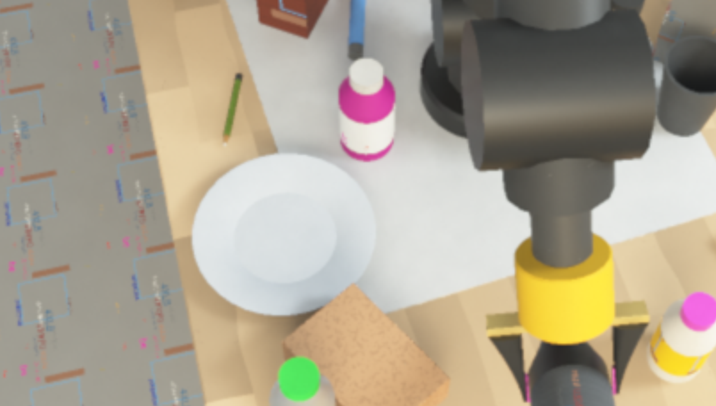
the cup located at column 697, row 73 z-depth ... 1.155 meters.
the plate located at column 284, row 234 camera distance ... 1.112 meters.
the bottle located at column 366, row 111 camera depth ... 1.084 meters.
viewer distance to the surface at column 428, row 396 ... 0.992 meters.
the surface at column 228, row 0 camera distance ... 1.251 meters.
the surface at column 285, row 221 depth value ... 1.118 meters.
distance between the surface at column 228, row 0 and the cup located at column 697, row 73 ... 0.479 meters.
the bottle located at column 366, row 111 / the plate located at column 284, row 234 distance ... 0.137 meters.
